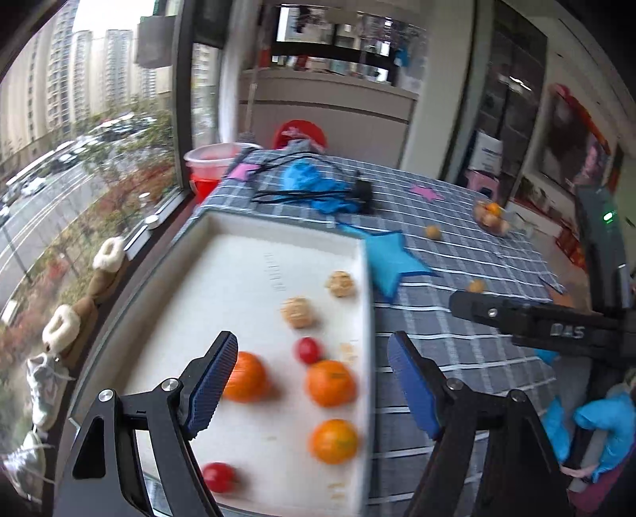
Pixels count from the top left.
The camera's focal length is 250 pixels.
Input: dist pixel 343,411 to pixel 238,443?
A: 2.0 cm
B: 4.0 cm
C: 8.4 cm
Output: C
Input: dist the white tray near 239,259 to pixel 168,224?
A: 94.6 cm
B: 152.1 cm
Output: A
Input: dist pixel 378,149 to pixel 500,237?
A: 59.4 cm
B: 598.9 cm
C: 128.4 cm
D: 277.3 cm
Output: C
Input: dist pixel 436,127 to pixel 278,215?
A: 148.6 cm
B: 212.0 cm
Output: A
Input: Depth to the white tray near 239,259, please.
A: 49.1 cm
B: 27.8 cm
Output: B
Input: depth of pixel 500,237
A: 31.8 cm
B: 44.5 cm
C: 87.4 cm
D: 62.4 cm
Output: B
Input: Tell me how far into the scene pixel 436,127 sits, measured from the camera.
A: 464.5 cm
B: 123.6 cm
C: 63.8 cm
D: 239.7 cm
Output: B
